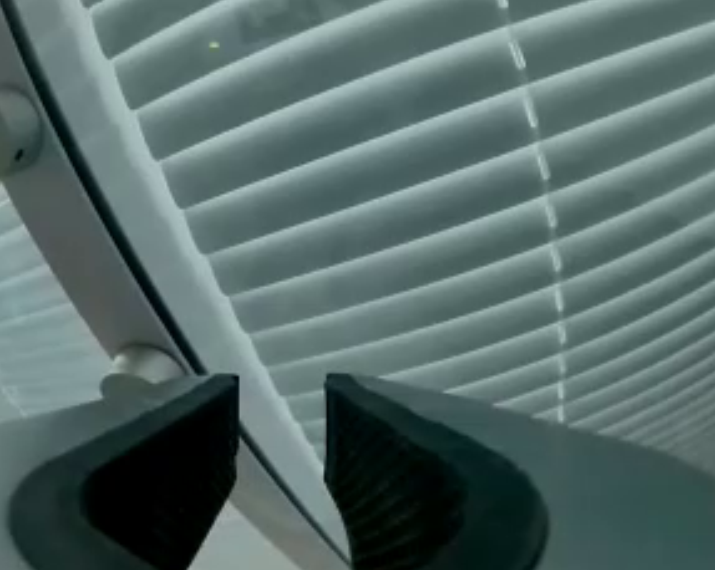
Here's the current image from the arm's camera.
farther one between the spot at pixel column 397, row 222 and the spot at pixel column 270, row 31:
the spot at pixel column 397, row 222
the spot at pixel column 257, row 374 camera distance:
21.3 centimetres
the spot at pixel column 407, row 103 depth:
13.7 centimetres
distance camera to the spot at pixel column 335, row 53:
12.2 centimetres
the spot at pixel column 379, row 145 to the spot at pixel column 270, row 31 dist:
6.3 centimetres
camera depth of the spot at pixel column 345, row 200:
16.0 centimetres
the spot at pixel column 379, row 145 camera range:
14.7 centimetres
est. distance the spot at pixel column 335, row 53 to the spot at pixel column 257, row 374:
17.2 centimetres
